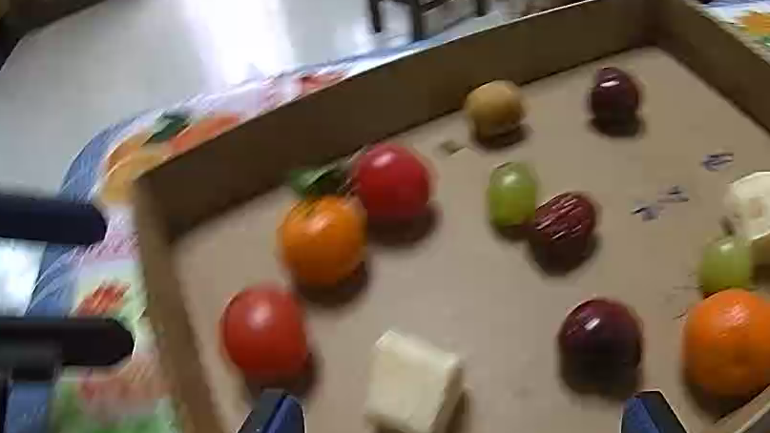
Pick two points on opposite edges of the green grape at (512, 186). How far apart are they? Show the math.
Actual size ≈ 2.6 cm
Edges: (512, 162), (512, 227)
Apparent size = 227 − 162 = 65 px
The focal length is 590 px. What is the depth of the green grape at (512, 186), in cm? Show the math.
Distance from the camera = focal length × actual size / apparent size = 590 × 2.6 / 65 = 23.6 cm
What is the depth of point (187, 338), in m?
0.207
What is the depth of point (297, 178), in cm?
22.1
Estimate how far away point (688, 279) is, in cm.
22.2
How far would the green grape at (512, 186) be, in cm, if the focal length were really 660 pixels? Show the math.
Distance from the camera = focal length × actual size / apparent size = 660 × 2.6 / 65 = 26.4 cm
